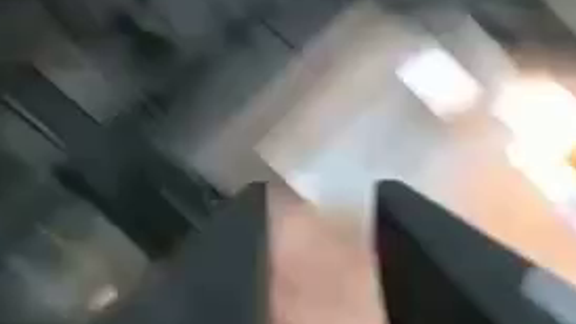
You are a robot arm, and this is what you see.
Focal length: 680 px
Query: If you stretched a string from the spot at pixel x=400, y=316 straight to the spot at pixel x=419, y=188, how long would it be? Measure in cm. Number only.
Result: 44.9
Query: I want to know how far the spot at pixel x=419, y=188 is from the camera. Measure in cm. Number only.
Result: 53.3
Query: please estimate depth for the spot at pixel x=278, y=322
Measure in cm. Number only.
Result: 57.9
Query: Is the spot at pixel x=476, y=219 further away from the camera than the spot at pixel x=400, y=53? Reply YES or NO.
Result: NO
